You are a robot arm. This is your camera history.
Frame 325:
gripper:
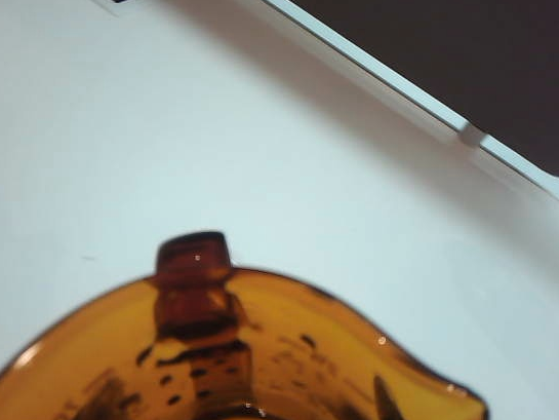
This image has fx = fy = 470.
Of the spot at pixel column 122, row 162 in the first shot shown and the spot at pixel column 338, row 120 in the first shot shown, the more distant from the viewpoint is the spot at pixel column 338, row 120 in the first shot shown.
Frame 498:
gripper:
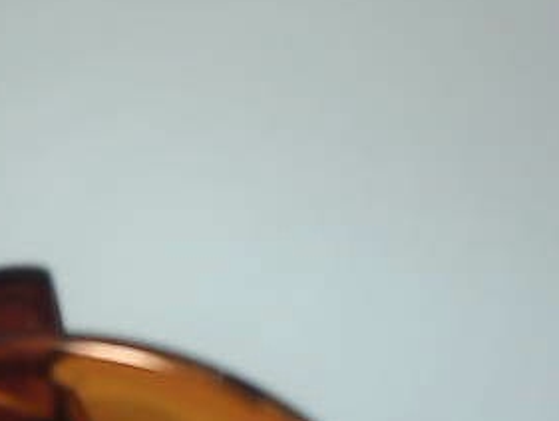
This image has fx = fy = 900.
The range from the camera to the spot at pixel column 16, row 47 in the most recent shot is 182 mm.
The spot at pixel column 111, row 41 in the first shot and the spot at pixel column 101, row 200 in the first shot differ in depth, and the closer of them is the spot at pixel column 101, row 200 in the first shot.
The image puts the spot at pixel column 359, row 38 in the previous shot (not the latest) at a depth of 444 mm.
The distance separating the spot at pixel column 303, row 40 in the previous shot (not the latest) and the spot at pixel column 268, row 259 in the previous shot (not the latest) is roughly 268 mm.
